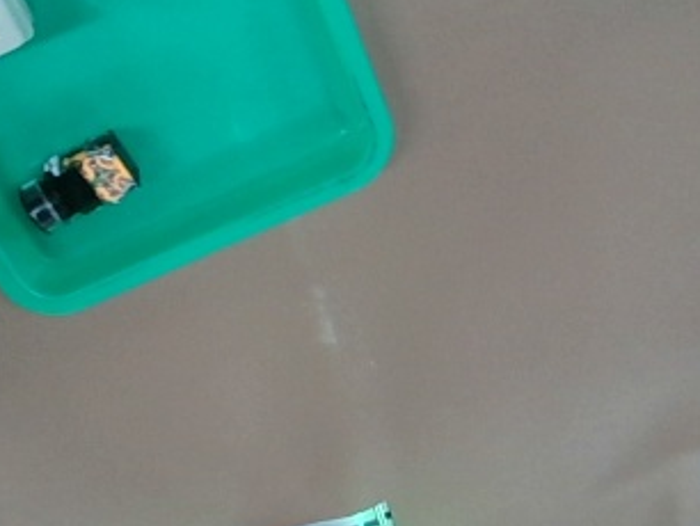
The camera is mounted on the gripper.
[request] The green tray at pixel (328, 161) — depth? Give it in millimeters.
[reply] 559 millimeters
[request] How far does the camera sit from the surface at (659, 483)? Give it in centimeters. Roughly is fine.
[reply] 78 centimeters
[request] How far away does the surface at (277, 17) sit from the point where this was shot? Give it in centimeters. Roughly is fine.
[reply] 52 centimeters
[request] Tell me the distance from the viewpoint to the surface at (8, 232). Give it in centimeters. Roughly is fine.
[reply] 54 centimeters
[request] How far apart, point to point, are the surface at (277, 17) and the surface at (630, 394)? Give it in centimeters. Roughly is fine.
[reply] 42 centimeters
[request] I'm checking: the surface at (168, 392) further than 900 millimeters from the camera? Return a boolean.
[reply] false
